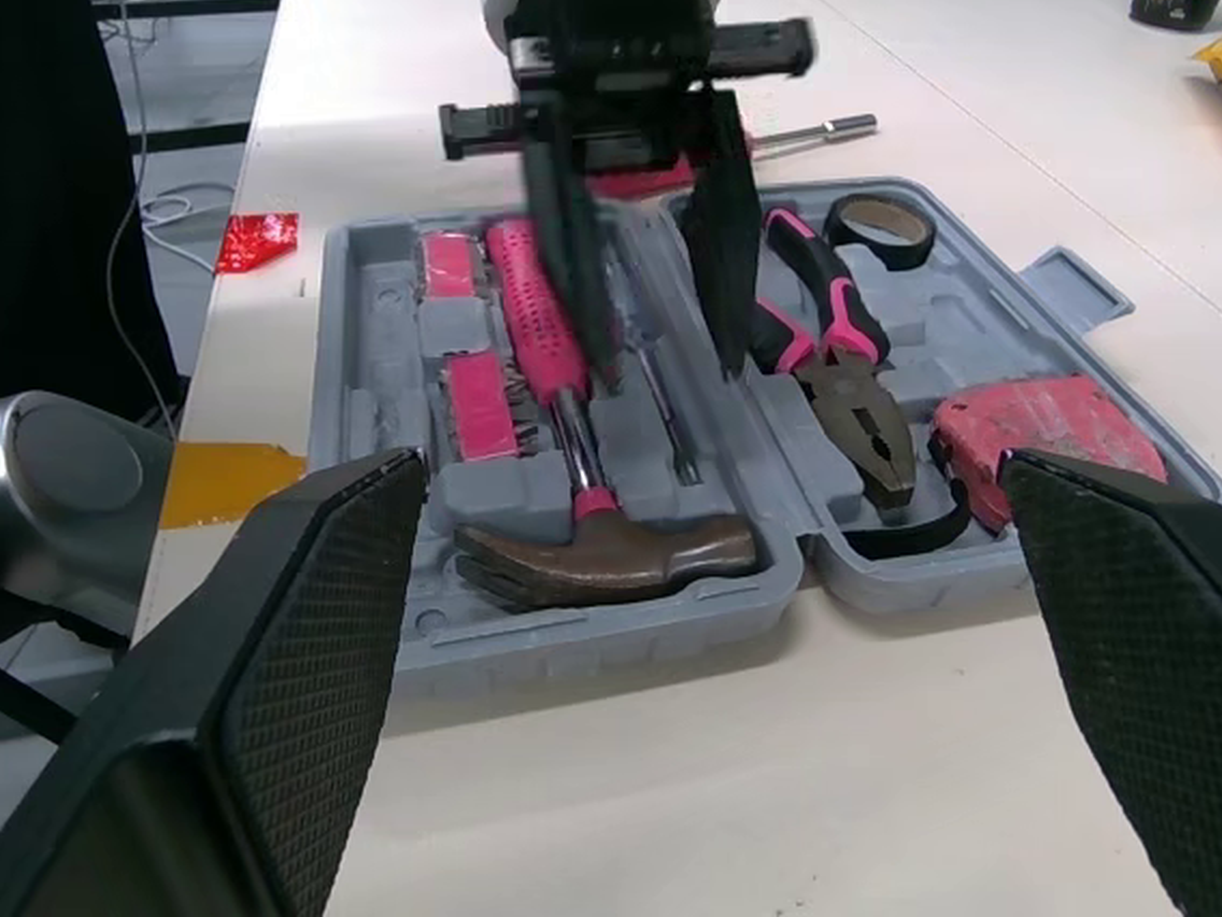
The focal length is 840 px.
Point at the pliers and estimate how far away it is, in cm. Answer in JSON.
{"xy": [833, 347], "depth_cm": 27.7}
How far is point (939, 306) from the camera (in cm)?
31.0
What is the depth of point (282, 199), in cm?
37.0
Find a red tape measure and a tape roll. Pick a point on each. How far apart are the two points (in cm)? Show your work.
Red tape measure: pixel (1050, 420), depth ≈ 25.1 cm
Tape roll: pixel (885, 218), depth ≈ 34.6 cm
Offset across the image ≈ 8.5 cm
Depth offset = 34.6 − 25.1 = 9.5 cm
Straight-line distance = √(offset across the image² + depth offset²) = √(8.5² + 9.5²) = 12.7 cm
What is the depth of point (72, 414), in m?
0.368
